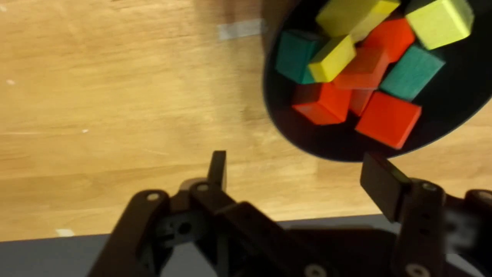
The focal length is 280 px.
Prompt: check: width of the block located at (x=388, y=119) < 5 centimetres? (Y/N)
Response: Y.

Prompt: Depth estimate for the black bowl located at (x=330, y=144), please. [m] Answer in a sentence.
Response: The camera is separated from the black bowl located at (x=330, y=144) by 0.247 metres.

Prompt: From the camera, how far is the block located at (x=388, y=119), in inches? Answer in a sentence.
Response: The z-distance from the camera to the block located at (x=388, y=119) is 9.2 inches.

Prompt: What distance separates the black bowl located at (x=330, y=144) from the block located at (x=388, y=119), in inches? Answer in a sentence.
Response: The distance from the black bowl located at (x=330, y=144) to the block located at (x=388, y=119) is 2.0 inches.

